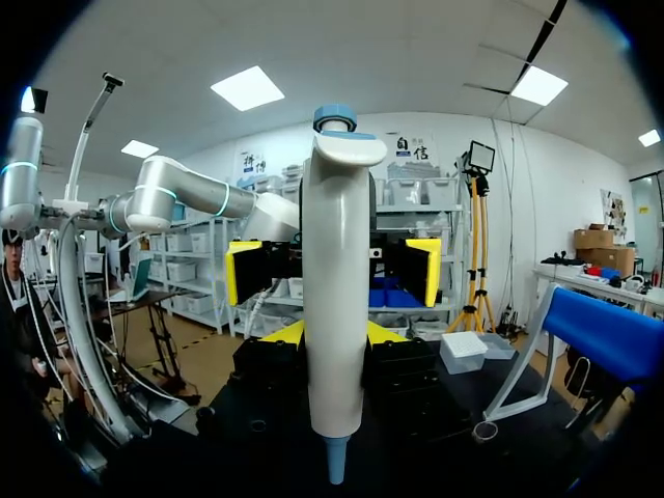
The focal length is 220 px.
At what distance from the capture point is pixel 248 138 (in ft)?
8.855

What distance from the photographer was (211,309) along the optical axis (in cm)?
258.2

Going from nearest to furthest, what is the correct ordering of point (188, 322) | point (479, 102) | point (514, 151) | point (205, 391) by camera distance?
point (205, 391) < point (479, 102) < point (514, 151) < point (188, 322)

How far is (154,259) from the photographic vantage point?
2858 mm

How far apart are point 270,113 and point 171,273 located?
8.288 ft

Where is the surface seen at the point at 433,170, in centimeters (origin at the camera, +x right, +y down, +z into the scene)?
(105.5, -78.5, 213.3)

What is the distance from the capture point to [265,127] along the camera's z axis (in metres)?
2.545

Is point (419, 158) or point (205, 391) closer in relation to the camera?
point (205, 391)

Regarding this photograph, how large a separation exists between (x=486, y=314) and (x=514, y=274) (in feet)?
1.940

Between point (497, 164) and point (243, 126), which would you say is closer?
point (497, 164)

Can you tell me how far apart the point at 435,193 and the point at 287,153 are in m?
1.829

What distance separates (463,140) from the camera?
2.052 m

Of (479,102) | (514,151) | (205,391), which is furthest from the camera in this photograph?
(514,151)

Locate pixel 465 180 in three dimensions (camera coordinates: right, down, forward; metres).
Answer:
(1.102, -0.536, 1.585)

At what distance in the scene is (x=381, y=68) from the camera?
1.504m

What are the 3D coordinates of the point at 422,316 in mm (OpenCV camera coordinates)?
(905, 777, 2075)

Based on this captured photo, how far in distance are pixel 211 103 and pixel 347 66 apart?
5.053 ft

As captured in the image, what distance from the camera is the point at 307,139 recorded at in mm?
2489

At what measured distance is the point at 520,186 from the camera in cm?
188.5

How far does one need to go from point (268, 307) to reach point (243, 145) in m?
2.229

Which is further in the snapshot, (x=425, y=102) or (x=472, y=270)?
(x=425, y=102)

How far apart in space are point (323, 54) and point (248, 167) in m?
1.821

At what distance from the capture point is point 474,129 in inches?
79.01
